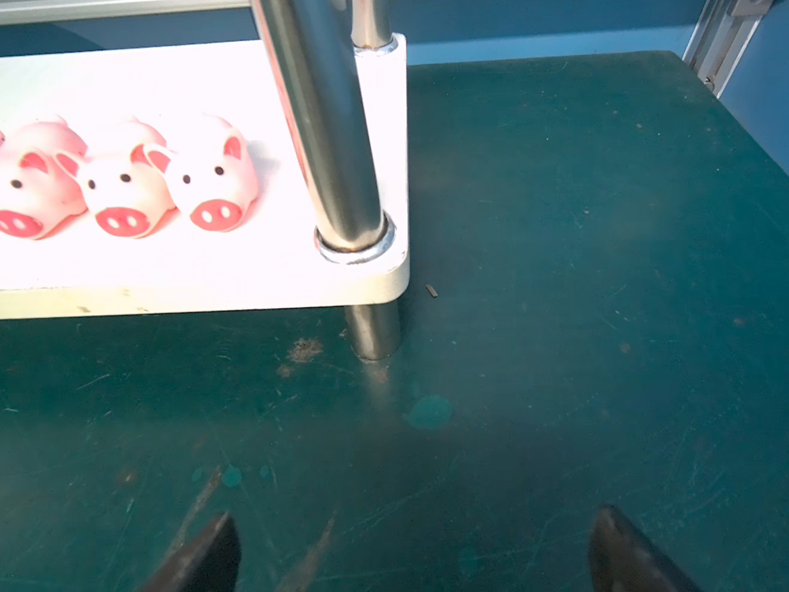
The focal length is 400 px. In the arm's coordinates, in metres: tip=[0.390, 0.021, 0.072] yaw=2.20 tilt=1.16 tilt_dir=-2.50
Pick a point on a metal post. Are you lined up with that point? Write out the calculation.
Metal post: pixel (296, 16)
Going straight down, the gripper lands at: (406, 579)
Error right in the image: about -0.020 m
Error up in the image: about 0.085 m
Image right, in the arm's axes = (cos(yaw), sin(yaw)) = (cos(2.20), sin(2.20)) = (-0.589, 0.808)
Image up, in the arm's axes = (-sin(yaw), cos(yaw)) = (-0.808, -0.589)
Move = error right * image right + error up * image up = -0.020 * (-0.589, 0.808) + 0.085 * (-0.808, -0.589) = (-0.057, -0.066) m
Target = tip + move = (0.390, 0.021) + (-0.057, -0.066) = (0.333, -0.045) m
Distance to move = sqrt((-0.057)^2 + (-0.066)^2) = 0.087 m
Lined up (within 0.02 m)? 0.087 >= 0.02, so no
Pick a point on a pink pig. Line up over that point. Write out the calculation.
Pink pig: pixel (33, 195)
Going straight down, the gripper lands at: (406, 579)
Error right in the image: about -0.135 m
Error up in the image: about 0.105 m
Image right, in the arm's axes = (cos(yaw), sin(yaw)) = (cos(2.20), sin(2.20)) = (-0.589, 0.808)
Image up, in the arm's axes = (-sin(yaw), cos(yaw)) = (-0.808, -0.589)
Move = error right * image right + error up * image up = -0.135 * (-0.589, 0.808) + 0.105 * (-0.808, -0.589) = (-0.005, -0.171) m
Target = tip + move = (0.390, 0.021) + (-0.005, -0.171) = (0.385, -0.150) m
Distance to move = sqrt((-0.005)^2 + (-0.171)^2) = 0.171 m
Already lined up (within 0.02 m)? 0.171 >= 0.02, so no
